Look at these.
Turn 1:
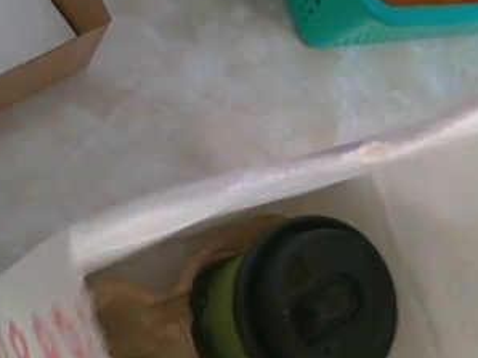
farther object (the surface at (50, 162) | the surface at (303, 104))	the surface at (303, 104)
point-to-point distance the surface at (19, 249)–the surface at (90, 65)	13 centimeters
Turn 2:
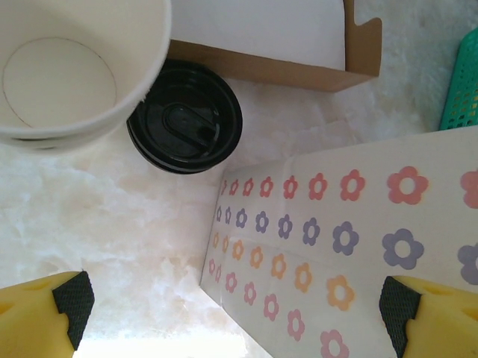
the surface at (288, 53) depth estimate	29 centimeters
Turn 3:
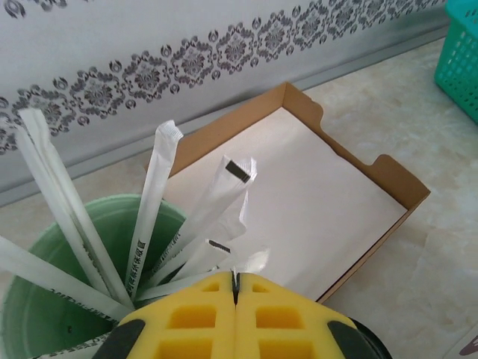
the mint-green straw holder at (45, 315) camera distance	17 centimeters
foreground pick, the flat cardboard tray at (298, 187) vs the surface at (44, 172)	the surface at (44, 172)
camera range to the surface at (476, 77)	38 centimeters
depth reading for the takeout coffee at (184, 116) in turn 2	24 centimeters
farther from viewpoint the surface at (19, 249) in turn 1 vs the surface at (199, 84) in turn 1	the surface at (199, 84) in turn 1
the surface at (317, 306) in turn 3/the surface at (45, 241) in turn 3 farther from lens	the surface at (45, 241) in turn 3
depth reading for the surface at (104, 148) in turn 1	41 centimeters
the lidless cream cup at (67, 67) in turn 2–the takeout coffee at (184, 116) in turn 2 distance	9 centimeters
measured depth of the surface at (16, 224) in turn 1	37 centimeters
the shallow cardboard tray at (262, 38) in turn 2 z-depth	28 centimeters
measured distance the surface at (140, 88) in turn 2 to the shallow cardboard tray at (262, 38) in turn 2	22 centimeters
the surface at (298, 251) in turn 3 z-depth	30 centimeters
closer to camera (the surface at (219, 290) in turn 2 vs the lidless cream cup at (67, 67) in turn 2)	the lidless cream cup at (67, 67) in turn 2
